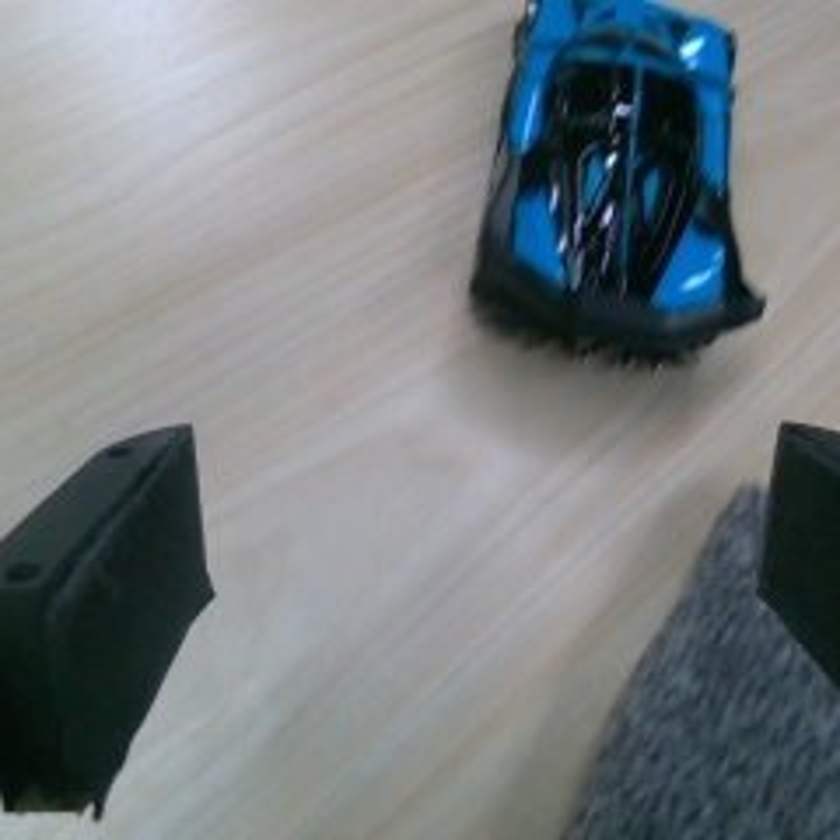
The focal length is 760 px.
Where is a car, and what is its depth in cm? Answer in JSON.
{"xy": [617, 166], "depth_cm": 19.2}
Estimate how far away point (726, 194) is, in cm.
20.0
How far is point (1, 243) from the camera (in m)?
0.203
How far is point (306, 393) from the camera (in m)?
0.192
